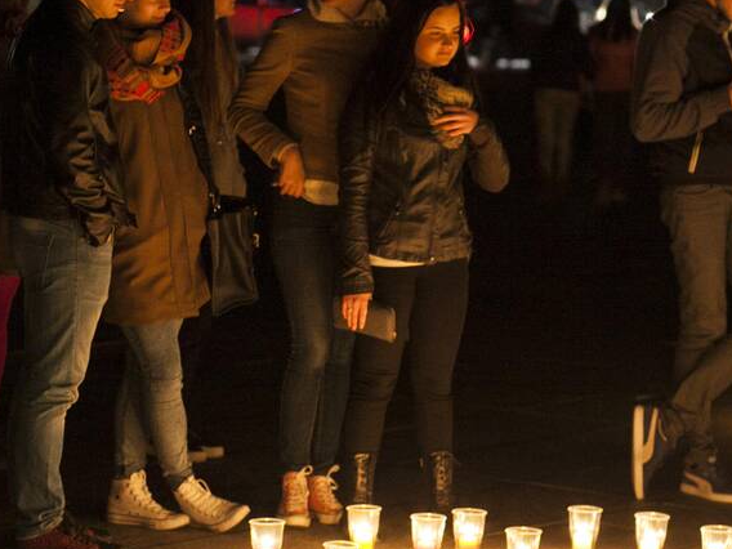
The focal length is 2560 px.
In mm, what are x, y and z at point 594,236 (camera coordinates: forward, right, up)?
(20649, 1847, 308)

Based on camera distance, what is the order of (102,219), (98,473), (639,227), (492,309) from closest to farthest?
(102,219) < (98,473) < (492,309) < (639,227)

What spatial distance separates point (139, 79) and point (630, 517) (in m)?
2.43

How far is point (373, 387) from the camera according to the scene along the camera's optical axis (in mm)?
8776

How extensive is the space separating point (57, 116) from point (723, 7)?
2.68m

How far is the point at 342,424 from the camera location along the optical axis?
9170mm

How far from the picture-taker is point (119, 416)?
877 cm

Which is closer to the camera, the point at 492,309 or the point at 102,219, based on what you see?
the point at 102,219

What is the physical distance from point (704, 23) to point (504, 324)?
561cm

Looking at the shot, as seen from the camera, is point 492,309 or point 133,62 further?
point 492,309

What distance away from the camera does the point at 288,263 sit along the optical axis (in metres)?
8.68

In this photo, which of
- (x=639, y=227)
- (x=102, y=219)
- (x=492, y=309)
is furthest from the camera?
(x=639, y=227)

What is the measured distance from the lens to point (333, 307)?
8715 millimetres

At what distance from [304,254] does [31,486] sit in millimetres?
1230

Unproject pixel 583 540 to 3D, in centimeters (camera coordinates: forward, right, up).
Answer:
(824, 70, -86)

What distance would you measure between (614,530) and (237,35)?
41.6m

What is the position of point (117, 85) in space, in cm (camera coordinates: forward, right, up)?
(814, -78, 60)

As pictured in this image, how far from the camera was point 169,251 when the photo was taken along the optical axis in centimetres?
840

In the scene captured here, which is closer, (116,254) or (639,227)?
(116,254)

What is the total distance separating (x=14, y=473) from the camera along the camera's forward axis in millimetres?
8227

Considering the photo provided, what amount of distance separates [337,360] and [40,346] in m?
1.31

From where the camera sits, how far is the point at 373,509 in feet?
26.5

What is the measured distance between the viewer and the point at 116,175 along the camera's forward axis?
804 centimetres
